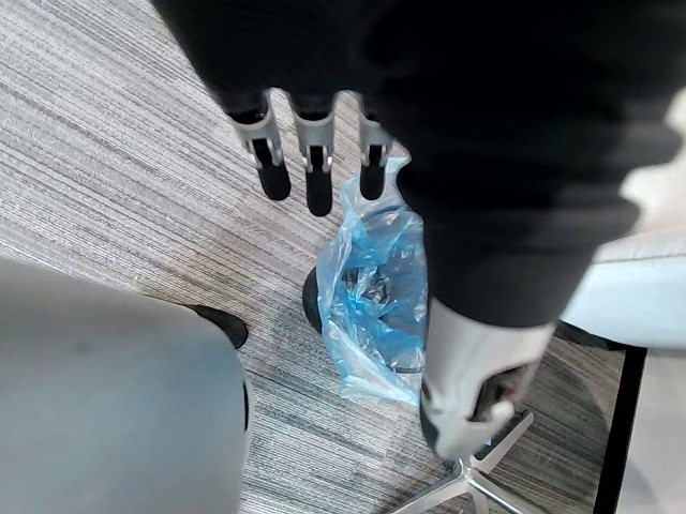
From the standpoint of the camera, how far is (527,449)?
756 millimetres

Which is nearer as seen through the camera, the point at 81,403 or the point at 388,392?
the point at 81,403

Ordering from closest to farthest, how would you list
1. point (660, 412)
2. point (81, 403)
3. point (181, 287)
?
point (81, 403) < point (181, 287) < point (660, 412)

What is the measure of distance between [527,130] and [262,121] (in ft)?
0.344

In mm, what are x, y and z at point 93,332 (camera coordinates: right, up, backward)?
(-66, -17, -82)

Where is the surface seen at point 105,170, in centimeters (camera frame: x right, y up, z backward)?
(-40.3, 15.3, -52.0)

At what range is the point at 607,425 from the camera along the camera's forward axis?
86.9 centimetres

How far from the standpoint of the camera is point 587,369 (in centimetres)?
87.2

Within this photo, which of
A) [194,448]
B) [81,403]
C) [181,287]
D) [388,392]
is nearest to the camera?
[81,403]

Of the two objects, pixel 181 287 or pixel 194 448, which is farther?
pixel 181 287

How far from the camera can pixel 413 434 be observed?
0.655m

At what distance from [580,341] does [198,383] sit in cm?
100.6

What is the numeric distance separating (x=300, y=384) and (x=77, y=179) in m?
0.494

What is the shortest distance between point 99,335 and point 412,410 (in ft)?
2.197

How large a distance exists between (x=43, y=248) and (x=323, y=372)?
47.9 centimetres

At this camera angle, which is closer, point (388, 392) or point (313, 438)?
point (388, 392)

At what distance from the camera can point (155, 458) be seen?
8.1 cm

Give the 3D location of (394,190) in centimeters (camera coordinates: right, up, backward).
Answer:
(5.0, 9.4, -40.3)

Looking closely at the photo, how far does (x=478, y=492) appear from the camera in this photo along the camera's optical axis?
0.612 m

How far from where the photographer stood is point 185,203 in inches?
21.96

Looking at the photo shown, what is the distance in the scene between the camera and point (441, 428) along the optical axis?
6.7cm

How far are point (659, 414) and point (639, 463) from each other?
0.420 ft

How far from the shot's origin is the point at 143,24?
0.568m
